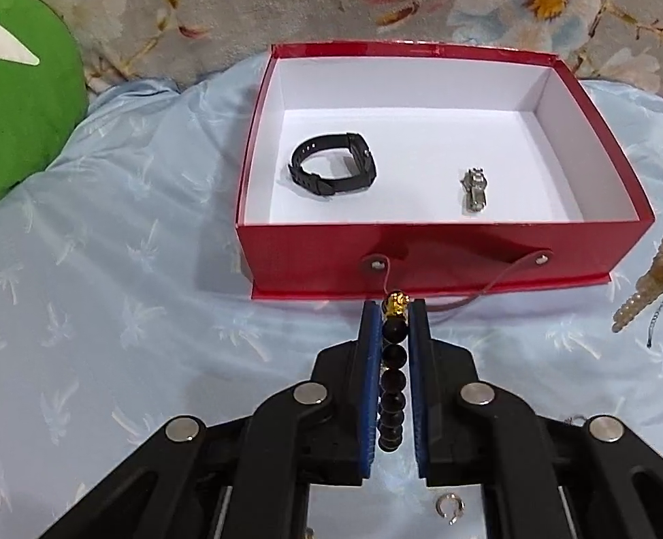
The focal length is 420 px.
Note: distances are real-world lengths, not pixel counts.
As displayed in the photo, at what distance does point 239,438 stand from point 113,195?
40.8cm

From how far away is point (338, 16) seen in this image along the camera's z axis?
1.456 ft

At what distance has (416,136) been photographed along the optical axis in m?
0.435

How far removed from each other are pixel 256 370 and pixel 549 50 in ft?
1.803

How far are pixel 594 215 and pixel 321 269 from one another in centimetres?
27.1

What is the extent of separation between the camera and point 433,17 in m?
0.443

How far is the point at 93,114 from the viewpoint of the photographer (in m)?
0.491

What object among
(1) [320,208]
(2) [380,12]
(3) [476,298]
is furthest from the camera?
(2) [380,12]

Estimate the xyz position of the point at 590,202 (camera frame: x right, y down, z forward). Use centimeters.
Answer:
(25.7, -6.0, 35.7)

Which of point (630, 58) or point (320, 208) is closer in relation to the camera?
point (320, 208)

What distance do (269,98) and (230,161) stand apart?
0.268 feet

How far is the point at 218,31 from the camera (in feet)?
1.478

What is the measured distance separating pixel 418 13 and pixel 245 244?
371mm

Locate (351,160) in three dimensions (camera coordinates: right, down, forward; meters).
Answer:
(0.020, -0.111, 0.417)

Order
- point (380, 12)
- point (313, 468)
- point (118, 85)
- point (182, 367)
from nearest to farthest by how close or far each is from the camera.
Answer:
point (313, 468) → point (182, 367) → point (380, 12) → point (118, 85)

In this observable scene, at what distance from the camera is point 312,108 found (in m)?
0.464

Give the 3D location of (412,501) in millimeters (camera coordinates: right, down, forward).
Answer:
(46, 154, 242)

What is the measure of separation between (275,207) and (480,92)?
0.273m

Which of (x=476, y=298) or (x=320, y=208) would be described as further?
(x=320, y=208)

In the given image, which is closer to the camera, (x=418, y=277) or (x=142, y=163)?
(x=418, y=277)

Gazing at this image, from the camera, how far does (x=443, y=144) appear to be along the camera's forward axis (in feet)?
1.406

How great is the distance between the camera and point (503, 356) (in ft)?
0.993

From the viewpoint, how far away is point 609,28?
421mm
